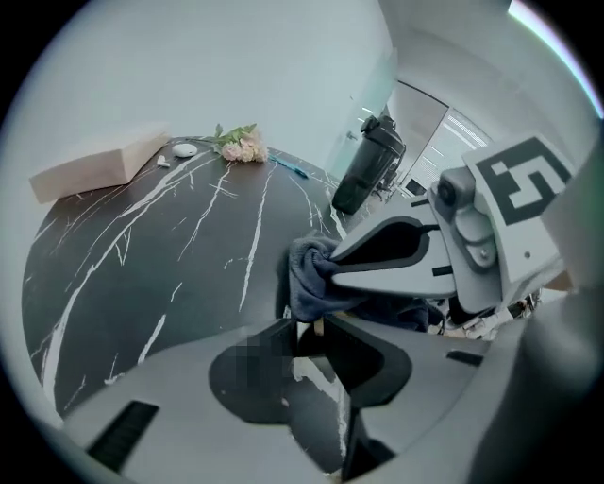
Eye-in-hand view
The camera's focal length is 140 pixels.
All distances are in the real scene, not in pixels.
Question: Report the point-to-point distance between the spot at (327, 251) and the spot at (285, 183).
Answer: 228 mm

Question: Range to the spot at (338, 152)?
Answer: 1711 mm

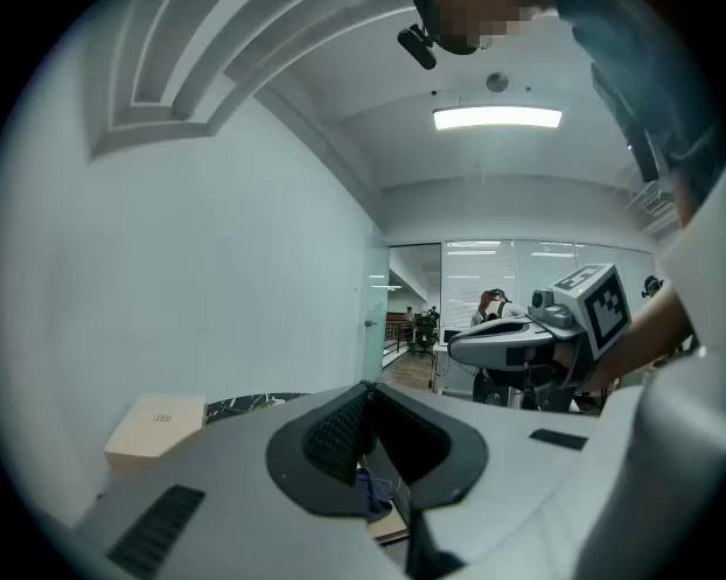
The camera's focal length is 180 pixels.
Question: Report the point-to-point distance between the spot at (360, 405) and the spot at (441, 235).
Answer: 2864 mm

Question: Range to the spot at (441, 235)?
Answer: 2513 mm

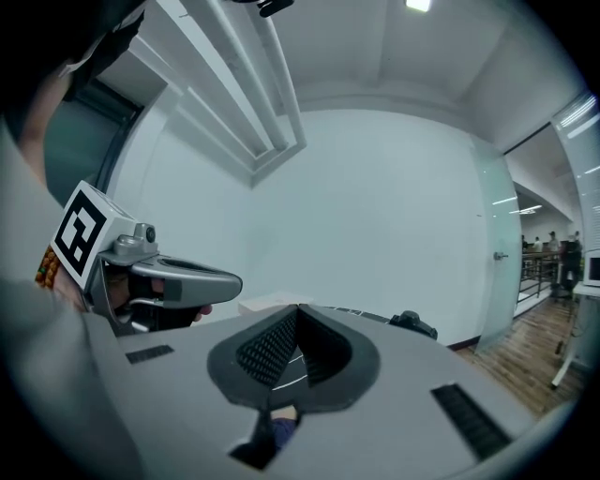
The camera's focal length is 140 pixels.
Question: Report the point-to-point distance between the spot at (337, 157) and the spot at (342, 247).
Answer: 786 mm

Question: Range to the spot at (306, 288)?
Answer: 1044 mm

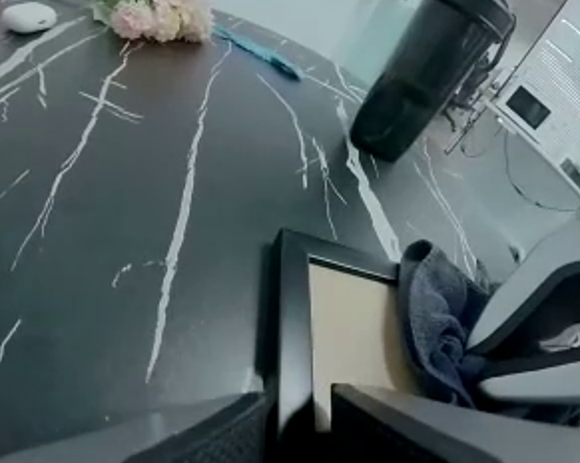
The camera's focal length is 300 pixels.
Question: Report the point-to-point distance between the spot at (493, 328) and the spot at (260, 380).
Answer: 122 mm

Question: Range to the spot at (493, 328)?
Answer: 138 mm

